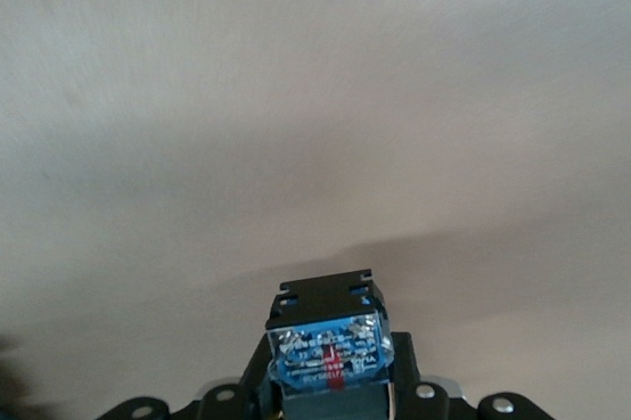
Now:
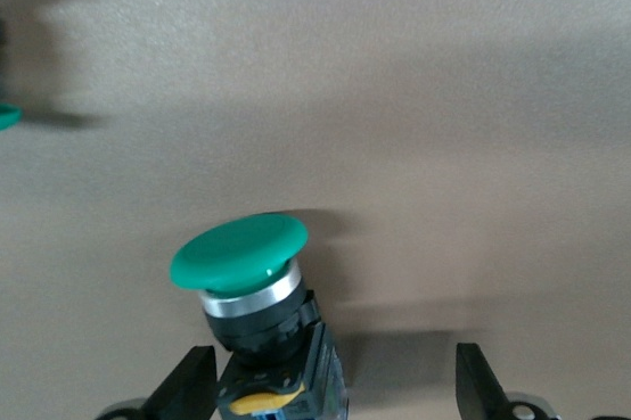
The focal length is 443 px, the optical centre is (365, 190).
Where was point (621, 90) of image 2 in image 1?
[152, 220]
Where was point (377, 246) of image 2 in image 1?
[21, 353]
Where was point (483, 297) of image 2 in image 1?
[118, 377]
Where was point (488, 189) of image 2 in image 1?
[86, 301]
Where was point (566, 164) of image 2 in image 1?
[136, 276]
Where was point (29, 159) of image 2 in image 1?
out of view
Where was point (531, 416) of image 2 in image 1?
on the gripper
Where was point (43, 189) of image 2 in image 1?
out of view
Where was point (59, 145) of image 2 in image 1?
out of view
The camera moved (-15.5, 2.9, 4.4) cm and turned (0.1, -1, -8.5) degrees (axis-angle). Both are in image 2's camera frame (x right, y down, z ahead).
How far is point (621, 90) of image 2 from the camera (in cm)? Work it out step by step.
In image 1: (152, 220)
Lens distortion: small
With the camera's turn undone = (152, 220) rotated by (-0.1, 1, 8.5) degrees = (159, 190)
Shift in x = 159 - 621 = -462 px
Pixels from centre = 159 - 365 = -206 px
Depth = (focal length * move right - pixels from centre * move ahead) / shift = (443 * (-15.5) - (-206) * 4.4) / (-462) = (-6866.5 - (-906.4)) / (-462) = -5960.1 / (-462) = 12.9 cm
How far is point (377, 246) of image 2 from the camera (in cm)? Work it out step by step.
In image 1: (21, 353)
Lens distortion: small
With the camera's turn undone = (21, 353) rotated by (-0.1, 1, 8.5) degrees = (13, 300)
Shift in x = 13 - 377 = -364 px
Pixels from centre = 13 - 365 = -352 px
Depth = (focal length * move right - pixels from centre * move ahead) / shift = (443 * (-15.5) - (-352) * 4.4) / (-364) = (-6866.5 - (-1548.8)) / (-364) = -5317.7 / (-364) = 14.6 cm
